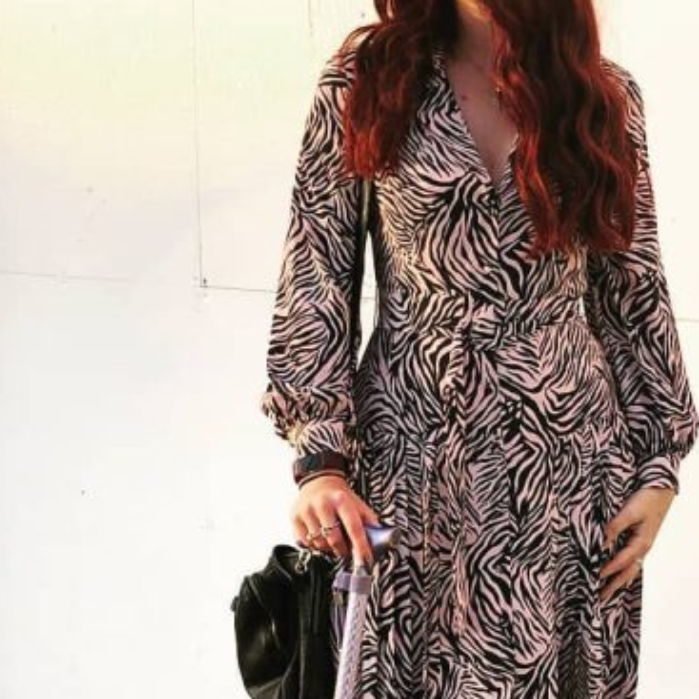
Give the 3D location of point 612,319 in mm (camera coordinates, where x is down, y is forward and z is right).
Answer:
(-44, 2549, 375)

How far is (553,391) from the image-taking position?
7.97 feet

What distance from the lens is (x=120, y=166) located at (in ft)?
13.0

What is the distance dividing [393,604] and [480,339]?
0.38 meters

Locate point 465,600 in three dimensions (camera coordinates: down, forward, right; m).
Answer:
(0.34, 2.42, 0.16)

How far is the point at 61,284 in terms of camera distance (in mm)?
4131

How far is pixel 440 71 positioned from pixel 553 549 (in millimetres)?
668

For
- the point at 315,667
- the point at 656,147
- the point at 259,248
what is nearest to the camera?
the point at 315,667

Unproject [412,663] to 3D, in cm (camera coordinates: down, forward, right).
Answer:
(43, 245, 9)

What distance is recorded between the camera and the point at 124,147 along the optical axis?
3.94 metres

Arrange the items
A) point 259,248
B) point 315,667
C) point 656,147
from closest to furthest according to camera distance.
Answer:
point 315,667
point 656,147
point 259,248

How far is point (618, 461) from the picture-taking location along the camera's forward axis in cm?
249

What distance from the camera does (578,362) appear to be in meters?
2.46

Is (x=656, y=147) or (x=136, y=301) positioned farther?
(x=136, y=301)

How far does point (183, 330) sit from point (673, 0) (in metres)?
1.38

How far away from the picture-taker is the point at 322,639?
2340mm

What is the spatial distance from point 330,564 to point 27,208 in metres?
2.06

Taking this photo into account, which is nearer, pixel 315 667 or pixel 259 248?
pixel 315 667

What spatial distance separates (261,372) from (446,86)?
4.36 feet

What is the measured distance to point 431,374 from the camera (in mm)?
2436

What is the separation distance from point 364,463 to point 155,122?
1579 mm

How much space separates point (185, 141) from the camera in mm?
3806
